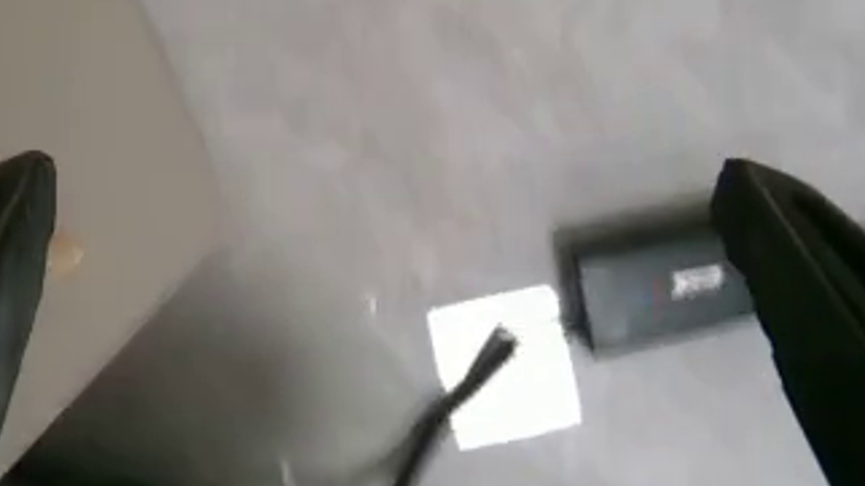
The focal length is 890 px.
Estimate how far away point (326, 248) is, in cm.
80.5
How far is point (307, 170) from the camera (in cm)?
80.0
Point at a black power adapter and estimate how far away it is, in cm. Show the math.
Location: (656, 288)
Endpoints: (635, 215), (665, 343)
Size in the image = sqrt((665 - 635)^2 + (343 - 215)^2) = 131 px
Physical size: about 11.7 cm
Distance = focal length * physical size / size in the image = 890 * 11.7 / 131 = 79.5 cm
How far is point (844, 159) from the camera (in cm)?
80.1
